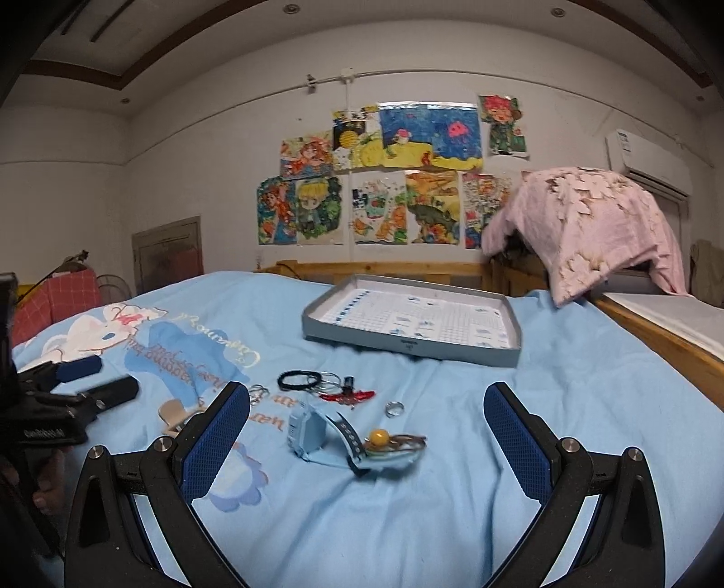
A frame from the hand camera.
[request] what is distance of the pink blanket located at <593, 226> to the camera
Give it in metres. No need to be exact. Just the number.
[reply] 0.4
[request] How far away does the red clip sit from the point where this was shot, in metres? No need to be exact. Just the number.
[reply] 0.3
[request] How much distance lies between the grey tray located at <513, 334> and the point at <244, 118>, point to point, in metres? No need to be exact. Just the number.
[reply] 1.8
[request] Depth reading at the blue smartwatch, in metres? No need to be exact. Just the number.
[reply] 0.2
